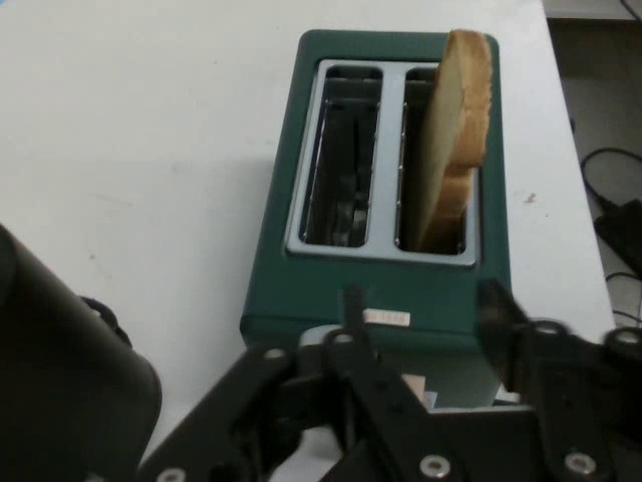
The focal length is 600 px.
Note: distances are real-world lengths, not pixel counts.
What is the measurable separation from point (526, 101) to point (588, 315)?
227mm

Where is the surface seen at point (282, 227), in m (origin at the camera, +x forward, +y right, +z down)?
(0.312, -0.020, -0.007)

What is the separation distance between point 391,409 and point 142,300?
1.315 ft

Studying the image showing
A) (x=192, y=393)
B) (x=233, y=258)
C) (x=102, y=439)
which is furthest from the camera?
(x=233, y=258)

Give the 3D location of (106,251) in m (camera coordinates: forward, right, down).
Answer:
(0.509, -0.179, 0.010)

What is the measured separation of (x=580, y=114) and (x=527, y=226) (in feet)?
3.311

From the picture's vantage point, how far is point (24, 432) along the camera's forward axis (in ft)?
0.956

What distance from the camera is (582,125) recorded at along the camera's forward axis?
1.362m

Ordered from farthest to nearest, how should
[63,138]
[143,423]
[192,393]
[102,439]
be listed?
[63,138] → [192,393] → [143,423] → [102,439]

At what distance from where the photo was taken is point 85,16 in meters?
0.691

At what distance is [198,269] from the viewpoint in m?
0.493

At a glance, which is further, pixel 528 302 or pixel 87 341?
pixel 528 302

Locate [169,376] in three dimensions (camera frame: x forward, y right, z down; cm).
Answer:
(44.3, -11.1, 9.9)

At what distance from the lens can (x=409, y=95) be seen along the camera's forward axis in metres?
0.387

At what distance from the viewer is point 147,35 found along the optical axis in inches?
26.18

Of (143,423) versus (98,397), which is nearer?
(98,397)

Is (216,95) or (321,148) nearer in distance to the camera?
(321,148)

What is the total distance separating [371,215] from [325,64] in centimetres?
12.0

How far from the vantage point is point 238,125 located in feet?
1.910

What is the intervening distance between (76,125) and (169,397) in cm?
30.4

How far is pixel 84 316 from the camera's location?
0.329 meters

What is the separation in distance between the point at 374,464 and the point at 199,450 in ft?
0.101

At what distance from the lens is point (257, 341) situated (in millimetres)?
289
